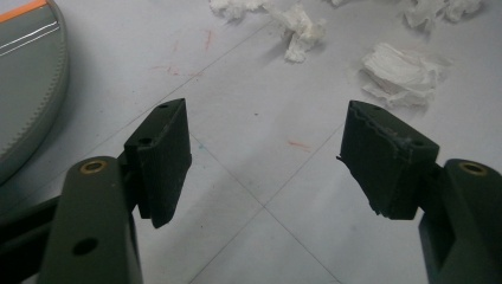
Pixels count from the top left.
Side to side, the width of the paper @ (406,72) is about 46mm.
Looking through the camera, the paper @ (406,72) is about 172mm away.
